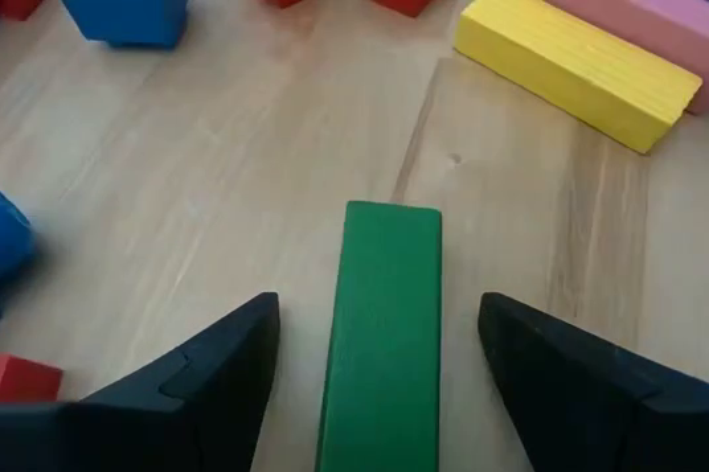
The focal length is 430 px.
Q: Which way, left or right in the camera's view, would the pink bar at (687,31) move if kicked on the side turned away from the blue cube at (117,21)?
A: left
Q: If the image were wrongly displayed as its mirror image, which way would one look from the blue cube at (117,21) to find the pink bar at (687,31), right or left?
A: left
Q: If the gripper shifted slightly left, as seen from its camera, would its distance to the yellow bar at (617,86) become larger or smaller?
A: larger
